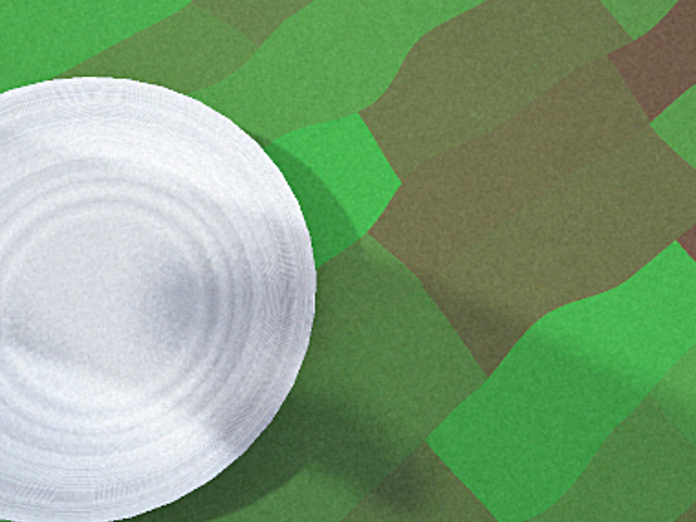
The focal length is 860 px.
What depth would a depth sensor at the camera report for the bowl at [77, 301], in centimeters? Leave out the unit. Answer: 38.5
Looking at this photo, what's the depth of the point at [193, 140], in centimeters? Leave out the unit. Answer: 38.4
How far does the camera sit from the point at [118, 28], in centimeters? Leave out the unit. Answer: 42.2
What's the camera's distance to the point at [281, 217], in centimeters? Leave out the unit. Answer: 37.4
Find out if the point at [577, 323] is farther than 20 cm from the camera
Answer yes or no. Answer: yes
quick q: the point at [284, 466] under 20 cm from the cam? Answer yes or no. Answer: no
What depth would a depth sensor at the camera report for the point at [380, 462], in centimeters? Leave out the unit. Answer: 38.3
